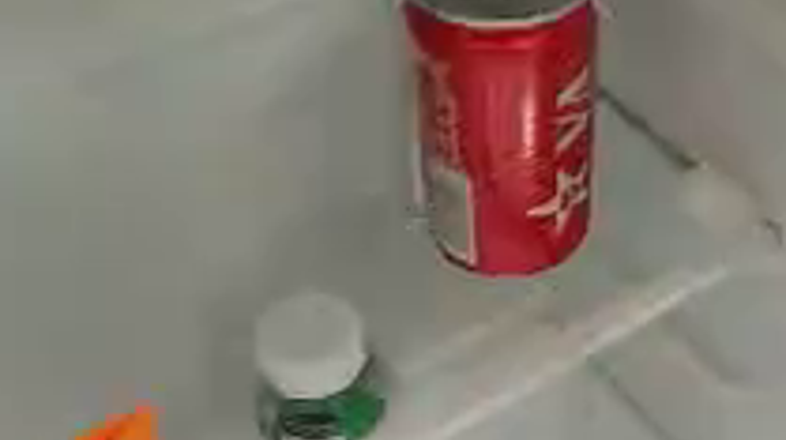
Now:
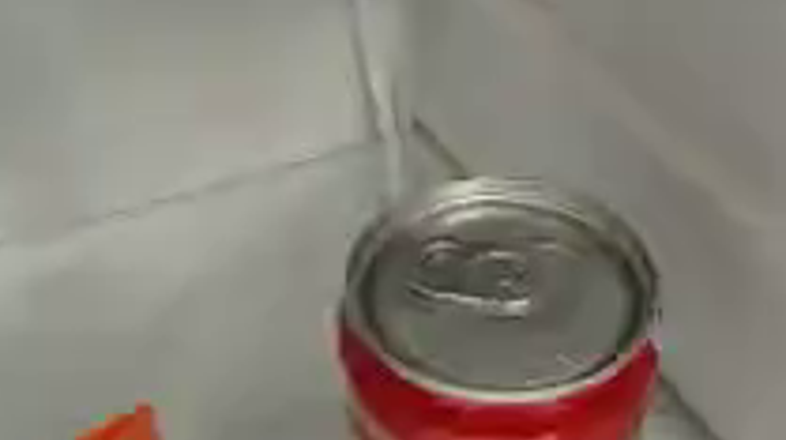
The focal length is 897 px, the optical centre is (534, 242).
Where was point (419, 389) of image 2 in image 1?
[454, 25]
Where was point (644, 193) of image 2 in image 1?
out of view
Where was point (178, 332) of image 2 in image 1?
[252, 138]
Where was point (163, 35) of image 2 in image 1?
out of view
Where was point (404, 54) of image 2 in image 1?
out of view
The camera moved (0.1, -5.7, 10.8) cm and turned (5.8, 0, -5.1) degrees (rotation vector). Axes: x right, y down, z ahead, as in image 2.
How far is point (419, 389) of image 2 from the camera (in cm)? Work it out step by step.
Same point in image 1: (454, 25)
Lens distortion: small
With the camera's turn undone = (454, 25) rotated by (-5.8, 0, 5.1) degrees = (471, 113)
Shift in y = 113 − 389 = -276 px
Pixels from centre = 113 − 242 = -129 px
Depth = (focal length × move down − pixels from centre × move ahead) ÷ shift = (897 × (-5.7) − (-129) × 10.8) ÷ (-276) = (-5112.9 − (-1393.2)) ÷ (-276) = -3719.7 ÷ (-276) = 13.5 cm
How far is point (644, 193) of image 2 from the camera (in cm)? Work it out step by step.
Same point in image 1: out of view, so can't triangulate
Estimated depth ≈ 24.5 cm
